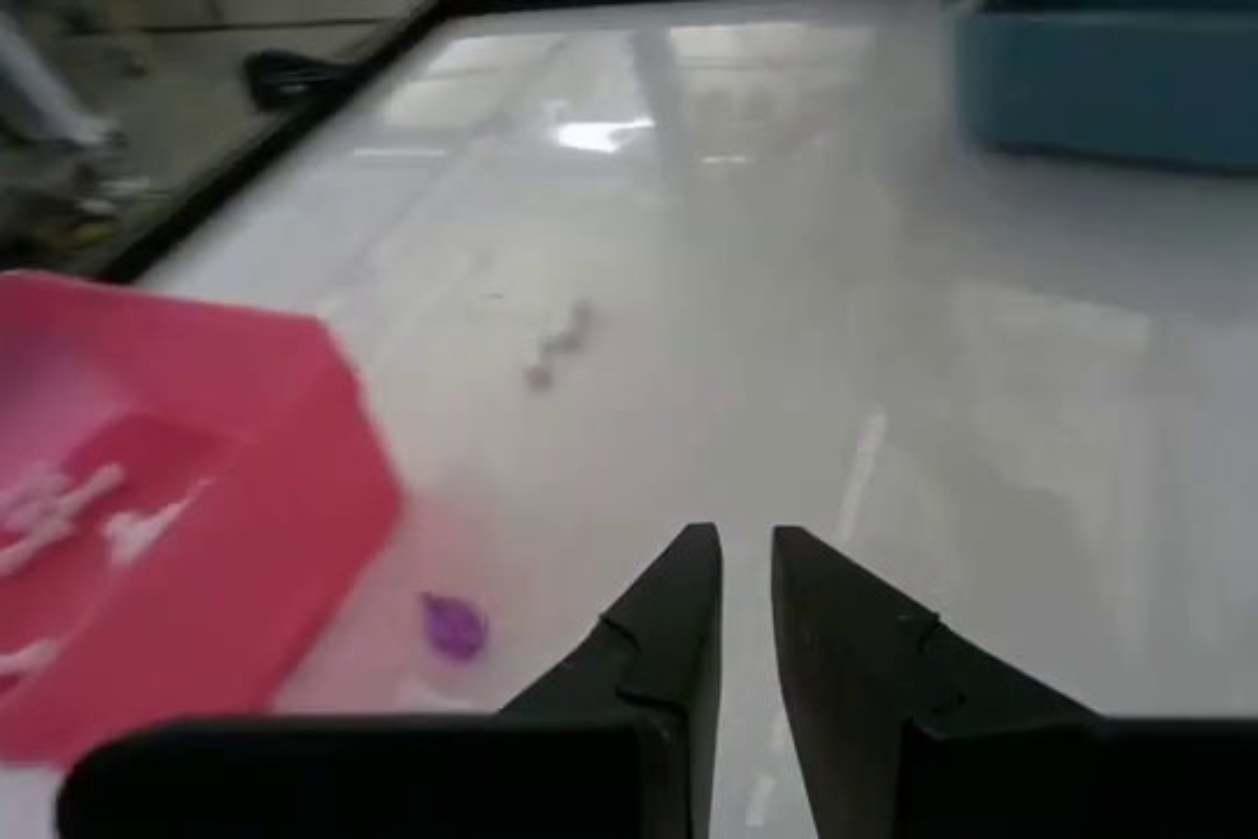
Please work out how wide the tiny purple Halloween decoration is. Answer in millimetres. 18
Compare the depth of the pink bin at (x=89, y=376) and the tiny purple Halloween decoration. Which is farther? pink bin
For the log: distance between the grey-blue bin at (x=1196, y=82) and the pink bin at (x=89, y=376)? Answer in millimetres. 428
